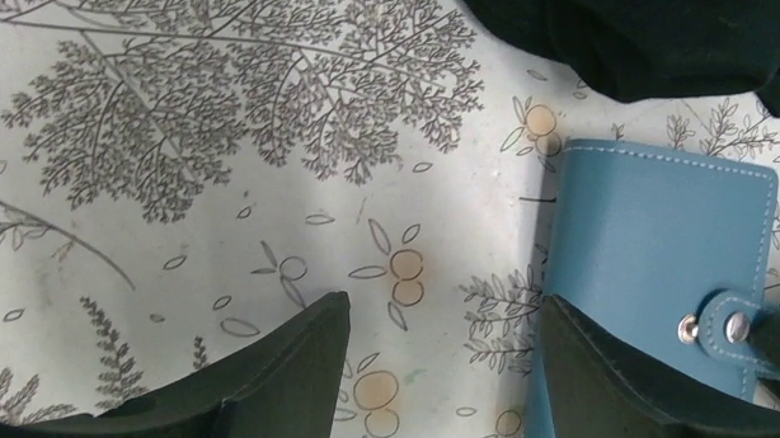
**Question:** how far forward must the claw go to be level with the holder located at <656, 245>
**Answer:** Approx. 0.019 m.

**Question:** Where along the depth axis is the snap strap located at <726, 326>, counting from the camera?
**Answer:** Approx. 0.163 m.

**Question:** Left or right of the gripper: the holder located at <656, 245>?
**Answer:** Right.

**Question:** In order to align with the snap strap located at <726, 326>, should the arm translate left or right?
**Answer:** Right.

